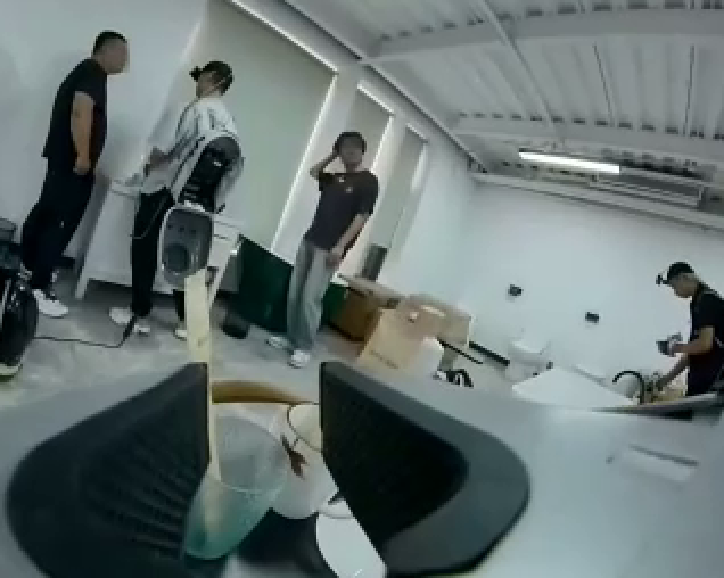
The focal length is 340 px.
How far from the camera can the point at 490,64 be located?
2.82m

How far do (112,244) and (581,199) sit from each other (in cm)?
537.2

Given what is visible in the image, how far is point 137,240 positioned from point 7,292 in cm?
93.0

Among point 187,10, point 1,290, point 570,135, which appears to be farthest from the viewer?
point 570,135

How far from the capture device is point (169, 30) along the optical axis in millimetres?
1790

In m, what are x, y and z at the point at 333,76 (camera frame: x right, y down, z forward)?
(-0.209, -2.172, 3.111)

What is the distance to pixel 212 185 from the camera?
173.1 centimetres

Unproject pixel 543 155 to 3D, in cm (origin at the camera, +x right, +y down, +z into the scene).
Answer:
(216.9, -142.1, 376.7)

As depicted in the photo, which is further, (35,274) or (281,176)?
(281,176)

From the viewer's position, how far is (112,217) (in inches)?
67.05

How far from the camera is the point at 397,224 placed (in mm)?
4791

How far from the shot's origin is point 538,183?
4.70 m

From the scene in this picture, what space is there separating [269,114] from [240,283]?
5.170 ft

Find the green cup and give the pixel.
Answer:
(228, 483)

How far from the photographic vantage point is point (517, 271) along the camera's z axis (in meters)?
4.98

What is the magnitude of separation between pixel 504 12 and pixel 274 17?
6.335 feet

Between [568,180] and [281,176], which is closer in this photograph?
[281,176]

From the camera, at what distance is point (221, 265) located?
2.40 m
